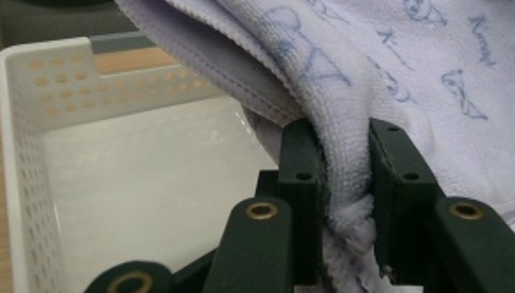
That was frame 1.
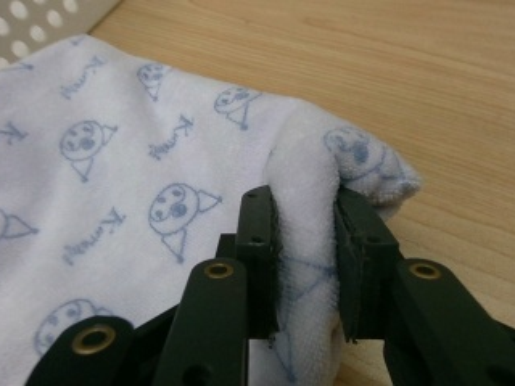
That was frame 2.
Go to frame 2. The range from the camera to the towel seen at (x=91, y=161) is 5.6 inches.
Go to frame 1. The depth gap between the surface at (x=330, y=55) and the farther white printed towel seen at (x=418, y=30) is 2.9 inches.
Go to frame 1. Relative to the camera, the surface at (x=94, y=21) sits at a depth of 63.7 inches.
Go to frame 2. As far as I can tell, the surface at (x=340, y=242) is 3.4 inches from the camera.
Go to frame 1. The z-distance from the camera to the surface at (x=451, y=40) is 6.9 inches.
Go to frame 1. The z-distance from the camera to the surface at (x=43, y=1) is 66.7 inches.
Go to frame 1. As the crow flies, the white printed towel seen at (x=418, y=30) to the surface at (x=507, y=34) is 1.9 inches.
